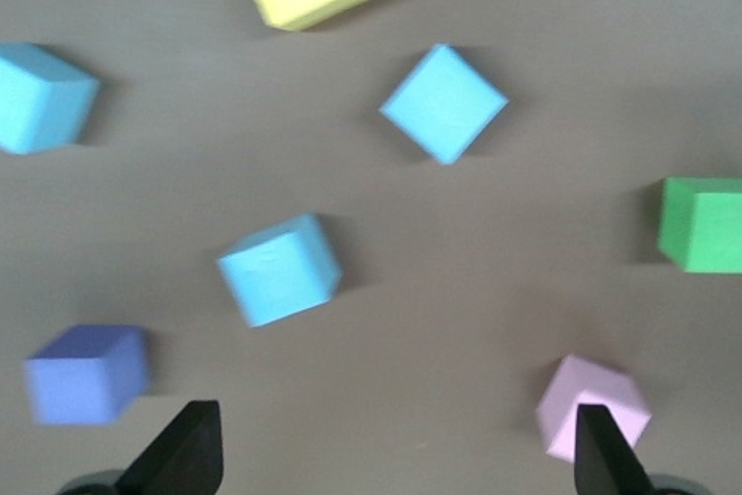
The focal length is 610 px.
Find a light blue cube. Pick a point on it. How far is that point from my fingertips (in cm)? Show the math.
Where the fingertips would meet: at (398, 437), depth ≈ 16.4 cm
Light blue cube: at (442, 105), depth ≈ 41.5 cm
Ahead = object depth - fingertip depth = 41.5 - 16.4 = 25.1 cm
Right of the fingertips ≈ 1.5 cm
Down from the fingertips ≈ -13.4 cm
Distance = √(ahead² + right² + down²) = √(25.1² + 1.5² + (-13.4)²) = 28.5 cm
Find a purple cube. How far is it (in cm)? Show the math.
Location: (83, 380)
Opposite edges: (86, 326), (86, 424)
Apparent span = 424 - 326 = 98 px
Physical span ≈ 8.3 cm
Depth = focal length · physical span / apparent span = 610 · 8.3 / 98 = 51.7 cm
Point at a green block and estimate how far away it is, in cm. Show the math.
Location: (719, 224)
Opposite edges: (717, 273), (722, 179)
Apparent span = √((722 - 717)² + (273 - 179)²) = 94 px
Physical span ≈ 7.0 cm
Depth = focal length · physical span / apparent span = 610 · 7.0 / 94 = 45.4 cm
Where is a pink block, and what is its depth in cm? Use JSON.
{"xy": [581, 382], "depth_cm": 48.5}
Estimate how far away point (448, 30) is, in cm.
46.1
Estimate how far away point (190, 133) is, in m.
0.485
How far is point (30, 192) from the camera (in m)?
0.501
